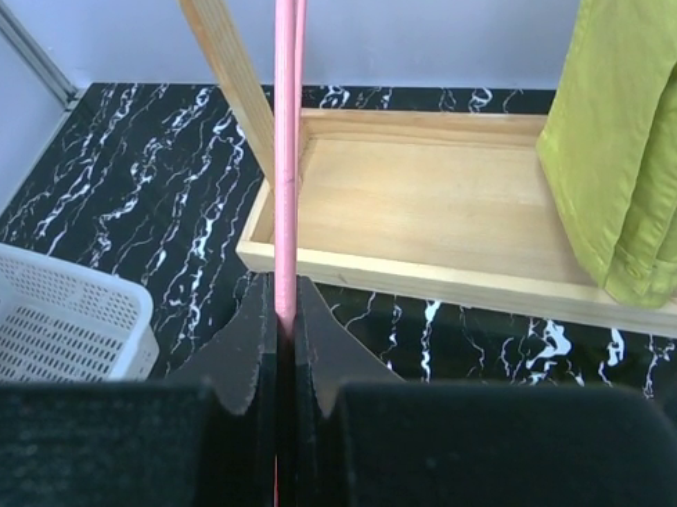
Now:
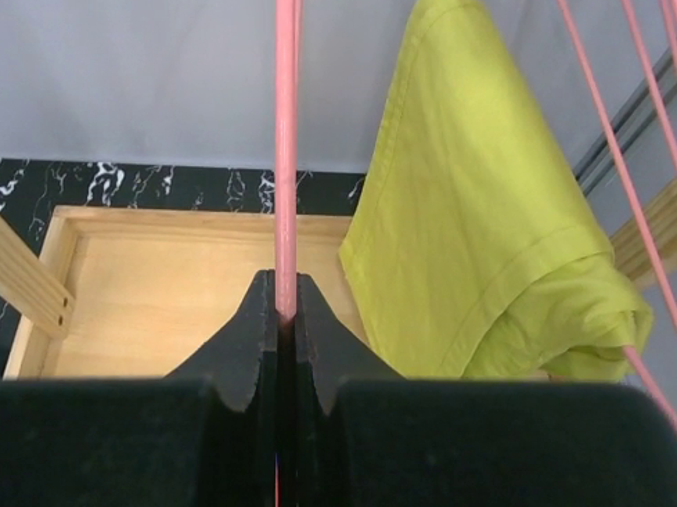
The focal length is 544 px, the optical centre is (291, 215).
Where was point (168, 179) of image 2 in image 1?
[386, 97]
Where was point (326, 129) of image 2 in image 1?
[538, 41]
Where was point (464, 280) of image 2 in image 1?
[646, 58]
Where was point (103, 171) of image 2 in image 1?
[332, 92]
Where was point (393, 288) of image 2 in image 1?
[588, 132]
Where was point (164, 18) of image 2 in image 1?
out of view
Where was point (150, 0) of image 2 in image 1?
out of view
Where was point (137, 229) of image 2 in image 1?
[357, 130]
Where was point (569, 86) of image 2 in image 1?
out of view
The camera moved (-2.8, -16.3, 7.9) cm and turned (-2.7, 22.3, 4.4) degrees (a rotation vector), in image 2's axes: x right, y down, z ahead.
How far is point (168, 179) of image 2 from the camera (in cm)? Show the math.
Same point in image 1: (386, 97)
Lens distortion: small
Corrected for the turn = (386, 97) rotated by (2.7, -22.3, -4.4) degrees = (161, 69)
Disparity in y = 69 − 179 = -110 px
Pixels from centre = 69 − 215 = -146 px
Depth = (focal length × move down − pixels from centre × move ahead) / disparity = (544 × (-16.3) − (-146) × 7.9) / (-110) = (-8867.2 − (-1153.4)) / (-110) = -7713.8 / (-110) = 70.1 cm
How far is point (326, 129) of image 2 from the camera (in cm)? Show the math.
Same point in image 1: (538, 41)
Lens distortion: small
Corrected for the turn = (538, 41) rotated by (2.7, -22.3, -4.4) degrees = (300, 19)
Disparity in y = 19 − 129 = -110 px
Pixels from centre = 19 − 215 = -196 px
Depth = (focal length × move down − pixels from centre × move ahead) / disparity = (544 × (-16.3) − (-196) × 7.9) / (-110) = (-8867.2 − (-1548.4)) / (-110) = -7318.8 / (-110) = 66.5 cm
